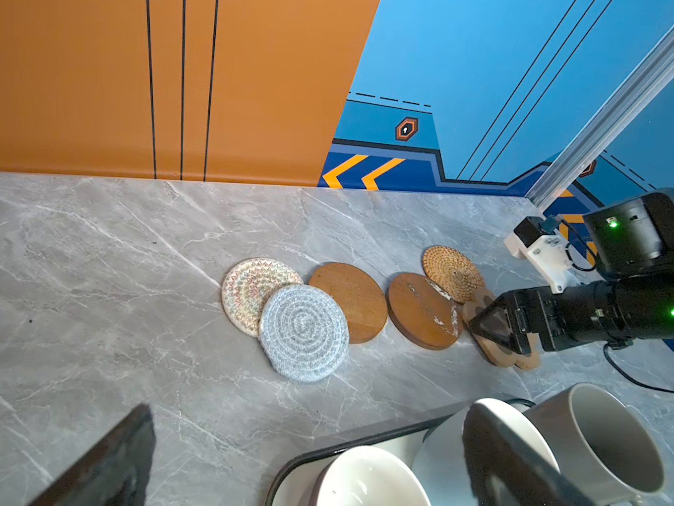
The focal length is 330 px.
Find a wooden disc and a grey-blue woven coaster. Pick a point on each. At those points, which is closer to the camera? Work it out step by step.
Wooden disc: at (339, 279), depth ~ 44.9 cm
Grey-blue woven coaster: at (303, 327), depth ~ 38.3 cm
Comparison: 38.3 < 44.9
Closer: grey-blue woven coaster
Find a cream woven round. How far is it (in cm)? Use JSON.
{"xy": [257, 275], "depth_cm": 42.2}
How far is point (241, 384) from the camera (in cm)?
33.8
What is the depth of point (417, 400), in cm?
38.1
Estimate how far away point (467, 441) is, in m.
0.092
